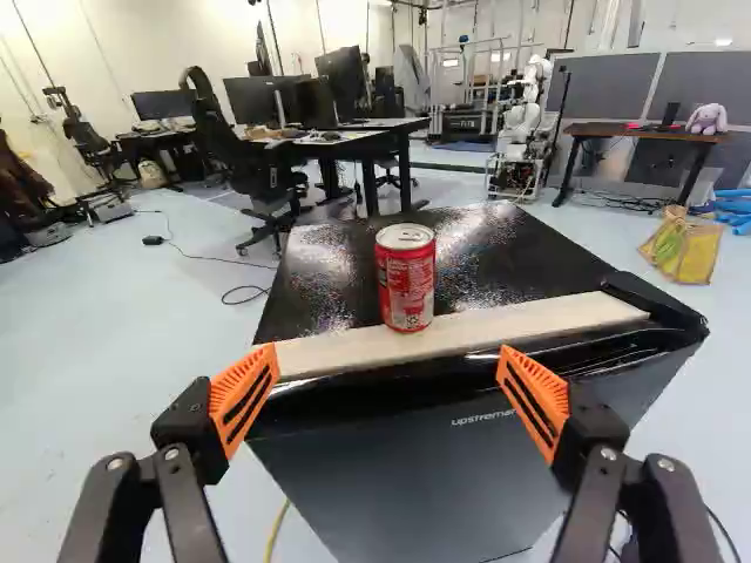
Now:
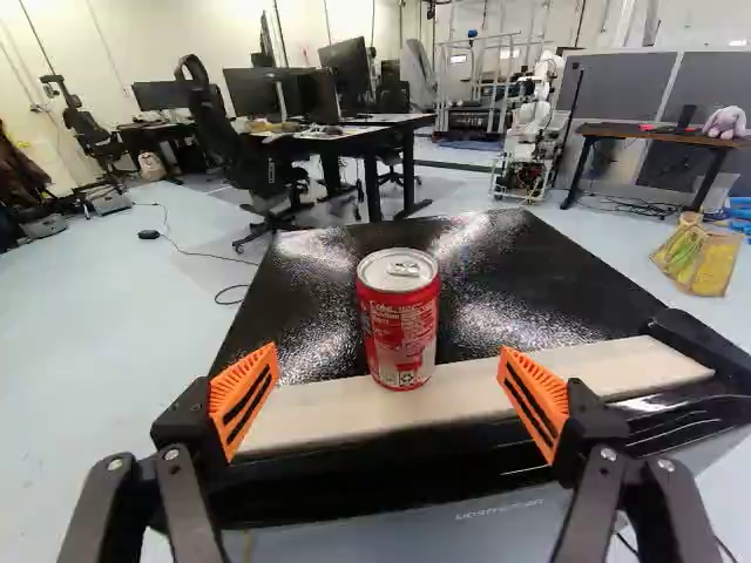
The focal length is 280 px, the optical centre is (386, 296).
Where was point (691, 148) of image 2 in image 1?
[676, 144]
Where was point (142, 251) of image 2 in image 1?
[146, 256]
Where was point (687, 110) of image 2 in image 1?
[670, 108]
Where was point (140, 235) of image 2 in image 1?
[144, 241]
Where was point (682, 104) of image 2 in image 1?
[666, 103]
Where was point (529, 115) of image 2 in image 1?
[520, 117]
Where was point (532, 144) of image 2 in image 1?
[523, 145]
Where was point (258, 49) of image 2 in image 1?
[254, 59]
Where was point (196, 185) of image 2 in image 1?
[196, 192]
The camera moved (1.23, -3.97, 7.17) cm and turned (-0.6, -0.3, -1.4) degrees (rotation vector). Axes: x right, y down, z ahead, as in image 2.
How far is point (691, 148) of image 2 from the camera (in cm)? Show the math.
Same point in image 1: (676, 144)
Lens distortion: too large to triangulate
Depth by eye ≈ 219.0 cm
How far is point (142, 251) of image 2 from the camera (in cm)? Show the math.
Same point in image 1: (146, 256)
Lens distortion: small
With the camera's turn undone = (146, 256) rotated by (0.6, 0.3, 1.4) degrees = (149, 247)
Parallax in x = 149 - 142 = 7 px, too small to triangulate
Depth by eye ≈ 231.9 cm
